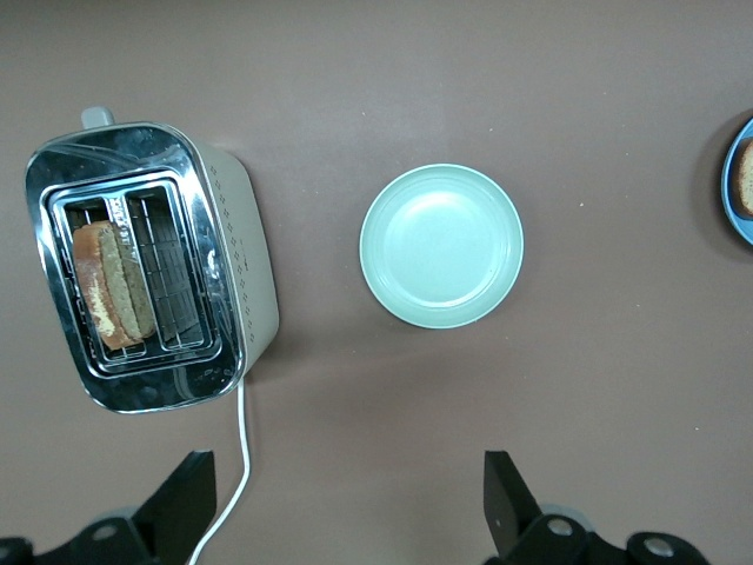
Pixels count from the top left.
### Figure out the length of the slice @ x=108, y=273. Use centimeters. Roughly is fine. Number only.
10

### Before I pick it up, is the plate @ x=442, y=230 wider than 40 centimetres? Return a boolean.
False

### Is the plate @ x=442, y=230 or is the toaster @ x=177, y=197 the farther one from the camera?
plate

